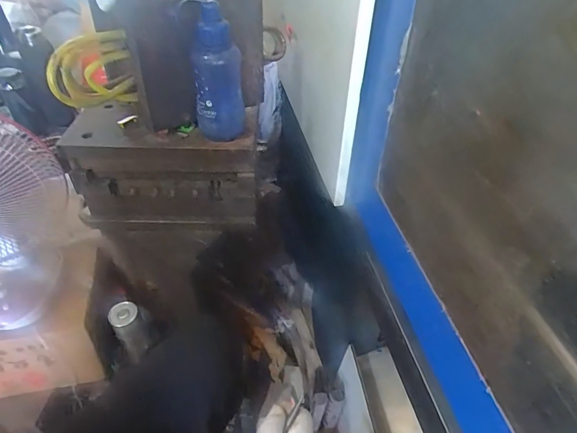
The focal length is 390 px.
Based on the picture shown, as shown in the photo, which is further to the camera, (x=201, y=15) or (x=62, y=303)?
(x=62, y=303)

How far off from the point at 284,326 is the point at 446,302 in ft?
3.361

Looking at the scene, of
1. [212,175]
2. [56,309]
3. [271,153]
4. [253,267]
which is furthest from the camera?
[271,153]

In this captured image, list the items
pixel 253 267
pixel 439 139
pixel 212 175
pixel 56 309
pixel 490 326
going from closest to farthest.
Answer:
pixel 490 326
pixel 439 139
pixel 212 175
pixel 56 309
pixel 253 267

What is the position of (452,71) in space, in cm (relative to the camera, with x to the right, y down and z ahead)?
(18.2, -16.0, 43.2)

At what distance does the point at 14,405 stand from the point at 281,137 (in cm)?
132.1

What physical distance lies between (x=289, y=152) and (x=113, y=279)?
101.3 centimetres

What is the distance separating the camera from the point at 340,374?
103.6cm

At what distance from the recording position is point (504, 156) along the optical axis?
0.375 meters

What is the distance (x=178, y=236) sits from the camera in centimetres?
95.8

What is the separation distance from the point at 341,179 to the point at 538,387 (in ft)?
1.624

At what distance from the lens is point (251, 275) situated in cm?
156.0

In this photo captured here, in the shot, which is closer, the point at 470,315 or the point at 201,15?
the point at 470,315

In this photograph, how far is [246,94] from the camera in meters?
0.919

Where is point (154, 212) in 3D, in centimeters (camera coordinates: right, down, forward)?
(-31.1, -1.0, 90.6)

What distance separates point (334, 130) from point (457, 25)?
56.9cm

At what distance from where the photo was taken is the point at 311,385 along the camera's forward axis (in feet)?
3.726

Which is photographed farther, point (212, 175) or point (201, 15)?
point (212, 175)

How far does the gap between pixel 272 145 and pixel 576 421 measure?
1598 millimetres

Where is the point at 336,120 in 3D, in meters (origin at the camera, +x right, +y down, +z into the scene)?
(0.122, -0.241, 0.986)

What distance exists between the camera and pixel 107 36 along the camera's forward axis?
0.703 m

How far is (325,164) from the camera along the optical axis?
0.990 m

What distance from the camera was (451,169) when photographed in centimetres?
45.8
